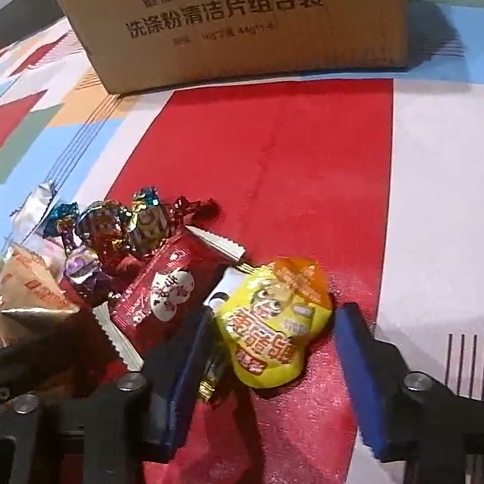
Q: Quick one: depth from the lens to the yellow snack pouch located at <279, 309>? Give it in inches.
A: 4.6 in
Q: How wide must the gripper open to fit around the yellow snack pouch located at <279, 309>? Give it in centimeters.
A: 3.8 cm
